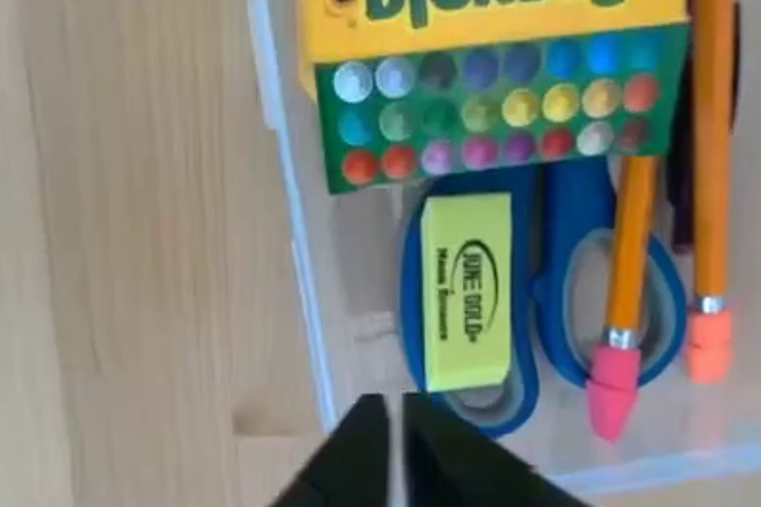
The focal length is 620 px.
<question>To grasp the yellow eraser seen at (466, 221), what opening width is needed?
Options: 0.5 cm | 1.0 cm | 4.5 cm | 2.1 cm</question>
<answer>2.1 cm</answer>
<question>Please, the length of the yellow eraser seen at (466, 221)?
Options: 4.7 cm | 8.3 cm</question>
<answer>4.7 cm</answer>
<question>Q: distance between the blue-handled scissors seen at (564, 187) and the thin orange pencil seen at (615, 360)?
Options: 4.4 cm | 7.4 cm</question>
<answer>4.4 cm</answer>
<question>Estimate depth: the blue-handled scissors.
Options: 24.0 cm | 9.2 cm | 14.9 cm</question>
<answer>14.9 cm</answer>
